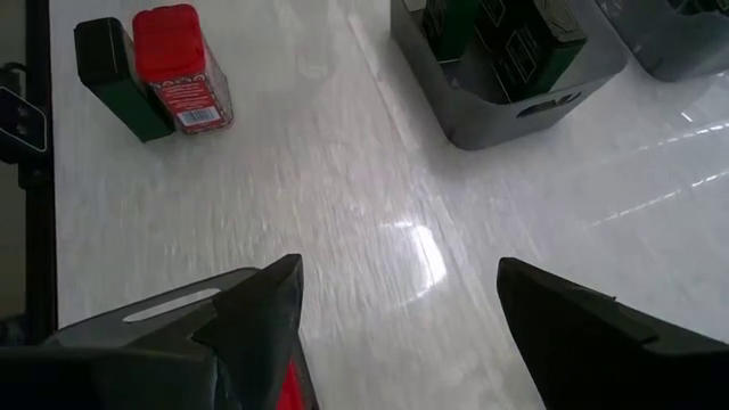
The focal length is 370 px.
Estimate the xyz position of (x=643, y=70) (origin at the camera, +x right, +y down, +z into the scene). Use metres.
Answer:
(0.292, -0.146, 0.388)

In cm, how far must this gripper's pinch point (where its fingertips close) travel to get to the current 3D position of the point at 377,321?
19.2

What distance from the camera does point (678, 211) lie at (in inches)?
13.06

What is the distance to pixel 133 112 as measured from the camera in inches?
11.53

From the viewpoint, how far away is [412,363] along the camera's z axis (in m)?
0.278

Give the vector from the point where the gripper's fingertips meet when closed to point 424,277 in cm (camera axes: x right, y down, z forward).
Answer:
(3.5, 3.9, 19.2)

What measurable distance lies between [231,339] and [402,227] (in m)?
0.260

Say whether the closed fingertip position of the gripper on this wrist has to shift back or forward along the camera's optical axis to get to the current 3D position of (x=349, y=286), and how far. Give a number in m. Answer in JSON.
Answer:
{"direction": "forward", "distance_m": 0.187}

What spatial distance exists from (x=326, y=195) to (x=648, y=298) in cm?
28.4

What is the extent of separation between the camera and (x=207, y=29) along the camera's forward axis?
1.257 ft

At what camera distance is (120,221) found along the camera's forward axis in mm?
307

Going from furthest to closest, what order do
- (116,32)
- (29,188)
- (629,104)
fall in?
1. (629,104)
2. (29,188)
3. (116,32)

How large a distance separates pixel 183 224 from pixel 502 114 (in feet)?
0.892

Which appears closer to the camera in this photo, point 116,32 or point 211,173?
point 116,32

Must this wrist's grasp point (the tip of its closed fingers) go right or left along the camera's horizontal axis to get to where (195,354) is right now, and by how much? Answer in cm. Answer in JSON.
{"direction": "left", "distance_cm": 3.6}

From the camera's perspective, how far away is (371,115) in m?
0.353

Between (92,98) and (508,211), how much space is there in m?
0.402

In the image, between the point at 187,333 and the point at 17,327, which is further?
the point at 17,327

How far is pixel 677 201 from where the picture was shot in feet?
1.100

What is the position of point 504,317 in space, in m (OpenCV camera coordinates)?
(0.108, 0.088, 0.293)

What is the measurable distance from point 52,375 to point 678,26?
0.479 metres

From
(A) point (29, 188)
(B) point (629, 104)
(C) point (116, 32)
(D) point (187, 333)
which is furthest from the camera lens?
(B) point (629, 104)

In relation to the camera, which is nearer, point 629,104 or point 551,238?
point 551,238

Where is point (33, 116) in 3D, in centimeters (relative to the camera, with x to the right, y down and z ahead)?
(-28.7, -7.8, 31.2)

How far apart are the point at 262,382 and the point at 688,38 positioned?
0.452 metres

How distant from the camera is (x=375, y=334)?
284mm

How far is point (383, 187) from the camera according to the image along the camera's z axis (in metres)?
0.328
